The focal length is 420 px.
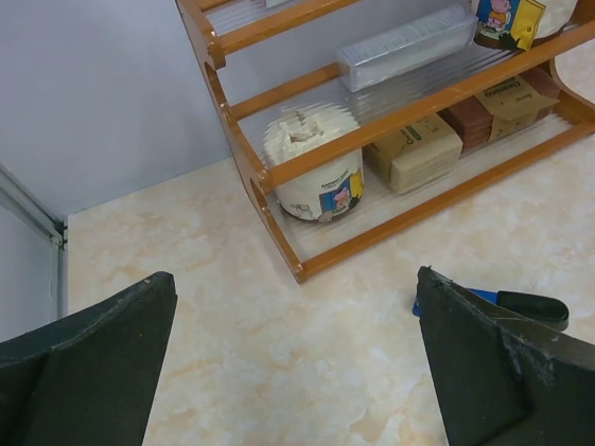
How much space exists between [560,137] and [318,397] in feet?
1.60

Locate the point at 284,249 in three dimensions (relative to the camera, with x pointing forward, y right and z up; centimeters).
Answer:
(52.8, -1.7, -3.4)

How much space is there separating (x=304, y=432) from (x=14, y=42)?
553mm

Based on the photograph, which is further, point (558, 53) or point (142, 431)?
point (558, 53)

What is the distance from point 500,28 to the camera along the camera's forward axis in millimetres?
486

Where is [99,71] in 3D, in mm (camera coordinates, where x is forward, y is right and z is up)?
(533, -259, 198)

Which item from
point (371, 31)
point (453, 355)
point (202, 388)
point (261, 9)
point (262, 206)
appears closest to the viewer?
point (453, 355)

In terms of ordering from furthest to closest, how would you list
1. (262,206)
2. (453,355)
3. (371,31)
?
(371,31) → (262,206) → (453,355)

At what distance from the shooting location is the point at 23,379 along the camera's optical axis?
0.07m

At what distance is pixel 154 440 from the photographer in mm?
450

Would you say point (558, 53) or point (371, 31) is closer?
point (558, 53)

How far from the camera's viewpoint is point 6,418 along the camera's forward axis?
64mm

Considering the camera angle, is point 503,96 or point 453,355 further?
point 503,96

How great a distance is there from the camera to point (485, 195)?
1.891 feet

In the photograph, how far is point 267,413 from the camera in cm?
45.0

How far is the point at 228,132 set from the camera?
49.3 centimetres

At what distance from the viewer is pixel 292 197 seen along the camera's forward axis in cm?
52.7

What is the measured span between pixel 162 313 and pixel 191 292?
0.44 m

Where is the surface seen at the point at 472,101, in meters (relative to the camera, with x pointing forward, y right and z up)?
(0.584, 0.245, 0.171)

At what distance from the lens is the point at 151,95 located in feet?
1.91

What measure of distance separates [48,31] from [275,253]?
38.7cm

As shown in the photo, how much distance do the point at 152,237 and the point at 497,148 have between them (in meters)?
0.53

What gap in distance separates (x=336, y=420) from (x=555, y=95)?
512mm
